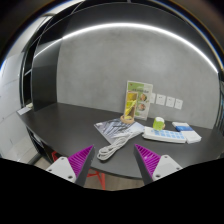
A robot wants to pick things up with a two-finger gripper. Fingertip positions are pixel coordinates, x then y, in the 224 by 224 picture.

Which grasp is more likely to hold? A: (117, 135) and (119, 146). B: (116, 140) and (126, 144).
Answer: B

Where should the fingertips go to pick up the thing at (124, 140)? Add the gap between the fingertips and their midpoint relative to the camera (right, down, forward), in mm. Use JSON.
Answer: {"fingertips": [[112, 140], [126, 146]], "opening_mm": 76, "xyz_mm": [35, 153, 407]}

